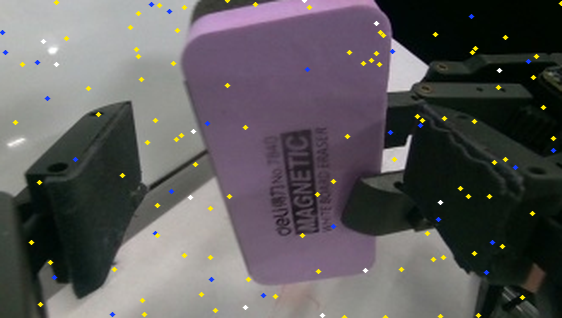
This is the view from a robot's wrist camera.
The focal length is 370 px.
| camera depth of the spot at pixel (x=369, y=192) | 11 cm |
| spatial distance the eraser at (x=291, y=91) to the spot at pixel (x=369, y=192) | 4 cm |
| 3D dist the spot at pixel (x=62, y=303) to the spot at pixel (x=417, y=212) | 15 cm |
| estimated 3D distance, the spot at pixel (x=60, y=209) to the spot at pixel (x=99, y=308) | 12 cm |
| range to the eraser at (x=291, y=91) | 9 cm |
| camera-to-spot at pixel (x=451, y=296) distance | 27 cm |
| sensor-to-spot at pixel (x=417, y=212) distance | 12 cm |
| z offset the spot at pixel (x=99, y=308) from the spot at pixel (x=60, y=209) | 9 cm |
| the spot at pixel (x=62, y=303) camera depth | 15 cm |
